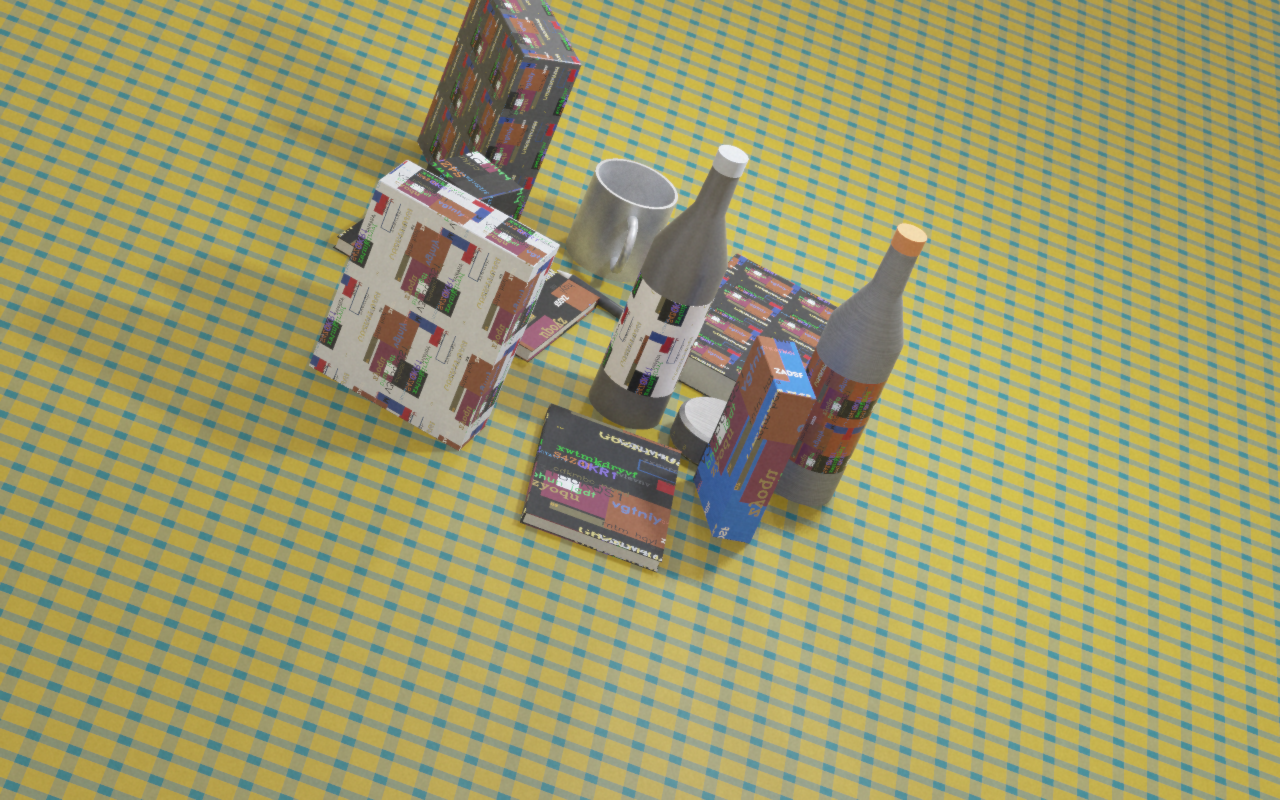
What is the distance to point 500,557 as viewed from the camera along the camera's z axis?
3593mm

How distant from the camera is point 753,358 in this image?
3.729 meters

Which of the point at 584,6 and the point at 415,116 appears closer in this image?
the point at 415,116

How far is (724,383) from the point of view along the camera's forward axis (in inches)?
155.26

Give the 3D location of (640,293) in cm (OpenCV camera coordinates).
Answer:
(0.0, -10.2, 379.4)

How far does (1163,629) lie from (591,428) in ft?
1.986

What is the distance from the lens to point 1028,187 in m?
4.598

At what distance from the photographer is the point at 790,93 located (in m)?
4.578

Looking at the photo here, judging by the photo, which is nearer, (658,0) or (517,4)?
(517,4)

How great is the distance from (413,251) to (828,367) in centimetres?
42.4

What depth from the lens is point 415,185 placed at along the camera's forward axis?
3.648 metres

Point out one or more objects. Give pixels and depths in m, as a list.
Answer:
- book (602,487): 3.724 m

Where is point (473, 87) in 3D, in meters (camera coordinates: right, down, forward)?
(-0.171, -0.321, 4.054)

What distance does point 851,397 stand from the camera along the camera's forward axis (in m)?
3.784

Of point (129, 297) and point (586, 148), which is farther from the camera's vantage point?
point (586, 148)

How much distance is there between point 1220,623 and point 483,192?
868mm

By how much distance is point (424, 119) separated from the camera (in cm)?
421.6

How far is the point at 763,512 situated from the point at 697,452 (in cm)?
12.2
